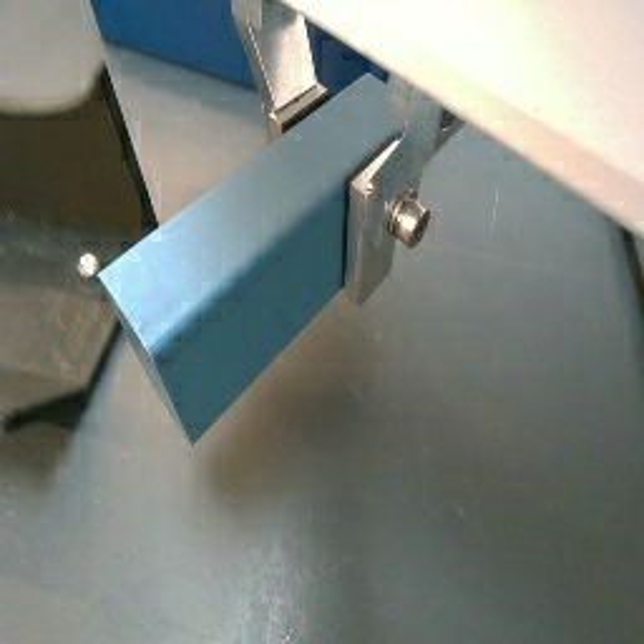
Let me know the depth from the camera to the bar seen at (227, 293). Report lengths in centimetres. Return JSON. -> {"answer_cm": 9.3}
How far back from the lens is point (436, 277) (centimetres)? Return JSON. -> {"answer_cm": 20.4}
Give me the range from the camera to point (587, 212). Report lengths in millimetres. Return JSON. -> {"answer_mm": 226}
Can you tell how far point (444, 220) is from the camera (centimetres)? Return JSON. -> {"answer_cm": 22.4}
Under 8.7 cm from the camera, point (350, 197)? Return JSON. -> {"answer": false}
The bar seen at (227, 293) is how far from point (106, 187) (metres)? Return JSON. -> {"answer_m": 0.137}
